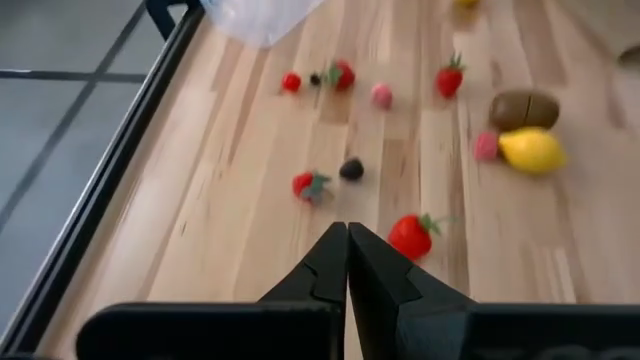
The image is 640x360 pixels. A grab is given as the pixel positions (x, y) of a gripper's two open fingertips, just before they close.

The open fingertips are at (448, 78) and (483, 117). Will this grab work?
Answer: No

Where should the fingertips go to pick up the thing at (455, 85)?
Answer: [[431, 73], [470, 88]]

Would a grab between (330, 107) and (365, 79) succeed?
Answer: No

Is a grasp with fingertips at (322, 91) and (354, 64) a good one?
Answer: Yes

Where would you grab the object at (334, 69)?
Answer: [[317, 69], [367, 87]]

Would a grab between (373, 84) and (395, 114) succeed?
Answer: Yes

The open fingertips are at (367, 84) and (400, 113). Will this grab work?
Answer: Yes

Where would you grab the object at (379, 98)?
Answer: [[361, 112], [400, 86]]

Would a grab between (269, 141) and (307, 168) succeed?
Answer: No

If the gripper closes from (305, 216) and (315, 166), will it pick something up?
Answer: Yes

